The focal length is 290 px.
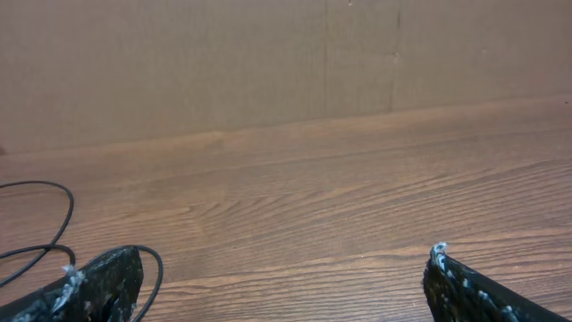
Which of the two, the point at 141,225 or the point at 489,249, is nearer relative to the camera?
the point at 489,249

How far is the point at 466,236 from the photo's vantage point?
12.48 inches

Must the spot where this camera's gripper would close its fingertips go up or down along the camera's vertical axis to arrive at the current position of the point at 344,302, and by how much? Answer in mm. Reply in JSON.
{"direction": "down", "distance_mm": 95}

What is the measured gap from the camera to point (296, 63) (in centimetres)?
57.4

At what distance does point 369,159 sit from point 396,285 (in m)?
0.23

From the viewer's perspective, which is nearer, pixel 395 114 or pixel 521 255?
pixel 521 255

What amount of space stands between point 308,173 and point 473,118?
1.239 ft

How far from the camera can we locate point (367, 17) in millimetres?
548

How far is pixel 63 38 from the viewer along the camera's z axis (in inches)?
19.99

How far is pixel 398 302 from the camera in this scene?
0.26 metres

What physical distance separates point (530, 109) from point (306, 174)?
515mm

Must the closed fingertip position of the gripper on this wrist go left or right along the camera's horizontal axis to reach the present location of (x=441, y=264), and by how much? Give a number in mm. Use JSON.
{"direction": "right", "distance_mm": 47}

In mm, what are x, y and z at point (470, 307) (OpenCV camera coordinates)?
(47, 37, 73)

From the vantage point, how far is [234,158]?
50.7cm

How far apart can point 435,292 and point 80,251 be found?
0.39m

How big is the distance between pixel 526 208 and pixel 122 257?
0.43 m

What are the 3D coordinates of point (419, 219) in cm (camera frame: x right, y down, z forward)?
(15.8, 6.9, 34.5)

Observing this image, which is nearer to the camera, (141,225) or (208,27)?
(141,225)

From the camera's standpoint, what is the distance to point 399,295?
0.26 m

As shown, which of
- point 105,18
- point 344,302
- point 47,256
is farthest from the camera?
point 105,18

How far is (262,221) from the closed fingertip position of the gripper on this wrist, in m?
0.27

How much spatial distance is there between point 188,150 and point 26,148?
0.36m

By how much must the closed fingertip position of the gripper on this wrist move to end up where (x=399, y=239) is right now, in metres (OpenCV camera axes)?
(0.126, 0.053, 0.226)

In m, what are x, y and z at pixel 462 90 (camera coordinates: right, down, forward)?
(0.393, -0.158, 0.646)

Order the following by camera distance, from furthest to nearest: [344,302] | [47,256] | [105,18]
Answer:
1. [105,18]
2. [47,256]
3. [344,302]

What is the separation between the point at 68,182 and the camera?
479mm

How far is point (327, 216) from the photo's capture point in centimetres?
36.4
